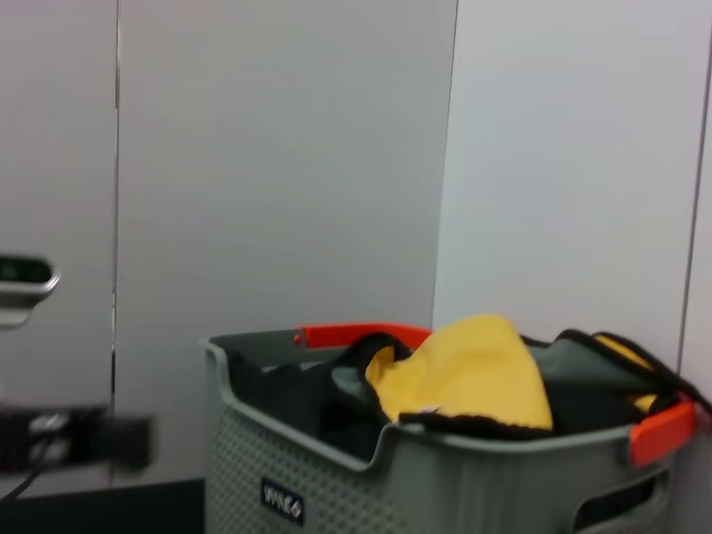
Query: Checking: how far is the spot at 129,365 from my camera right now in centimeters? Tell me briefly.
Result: Around 74.0cm.
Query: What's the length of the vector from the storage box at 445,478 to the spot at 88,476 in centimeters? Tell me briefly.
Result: Around 50.7cm, point to point.
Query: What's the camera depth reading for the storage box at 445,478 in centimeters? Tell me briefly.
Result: 37.9cm or so.
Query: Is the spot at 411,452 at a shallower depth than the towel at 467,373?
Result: Yes.
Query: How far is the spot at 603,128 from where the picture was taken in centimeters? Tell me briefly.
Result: Roughly 63.5cm from the viewpoint.
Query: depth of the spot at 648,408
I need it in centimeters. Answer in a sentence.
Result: The depth is 46.9cm.
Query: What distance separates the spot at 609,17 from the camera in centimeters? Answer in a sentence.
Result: The spot at 609,17 sits about 63.6cm away.
